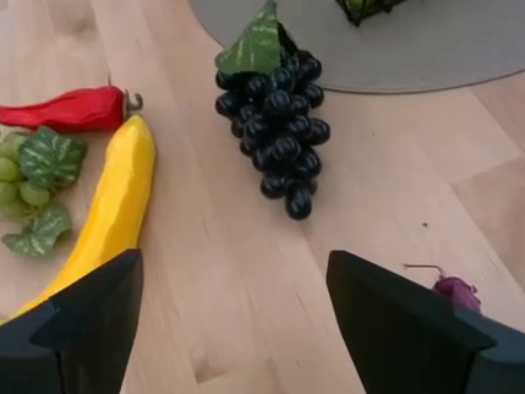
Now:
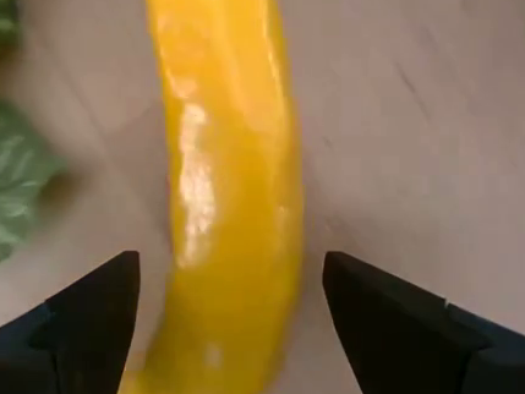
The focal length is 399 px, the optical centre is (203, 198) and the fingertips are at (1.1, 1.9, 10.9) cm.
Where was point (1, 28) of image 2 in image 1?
[69, 179]
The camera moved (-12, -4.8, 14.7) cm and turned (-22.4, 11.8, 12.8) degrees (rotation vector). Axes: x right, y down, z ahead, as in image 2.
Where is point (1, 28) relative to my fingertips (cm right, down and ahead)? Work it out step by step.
Same point in image 1: (69, 179)
Lens distortion: small
Corrected for the turn = (69, 179) rotated by (22.4, -11.8, -12.8) degrees = (-70, 49)
Parallax in x = -70 - 1 = -71 px
Pixels from centre = -70 - 203 = -273 px
Depth = (focal length × move right - pixels from centre × move ahead) / parallax = (399 × (-12) - (-273) × 14.7) / (-71) = (-4788 - (-4013.1)) / (-71) = -774.9 / (-71) = 10.9 cm
Right of the camera = (x - centre x) × depth / focal length = (1 - 203) × 10.9 / 399 = -5.5 cm
Down from the camera = (y - centre y) × depth / focal length = (28 - 198) × 10.9 / 399 = -4.6 cm
From the fingertips = (right, down, depth) - fingertips = (-5.5, -4.6, 10.9) - (1.1, 1.9, 10.9) = (-6.6, -6.5, 0.0) cm
If I closed now, would that point be between the fingertips? no
